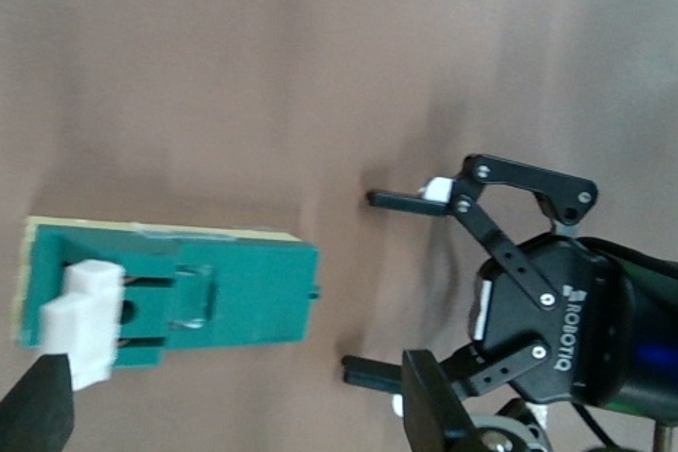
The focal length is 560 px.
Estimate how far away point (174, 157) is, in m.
0.24
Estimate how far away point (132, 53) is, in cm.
23.0
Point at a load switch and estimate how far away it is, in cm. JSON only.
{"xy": [228, 292], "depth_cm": 22.8}
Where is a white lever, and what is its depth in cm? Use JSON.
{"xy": [84, 323], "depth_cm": 16.8}
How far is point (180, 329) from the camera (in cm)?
21.9
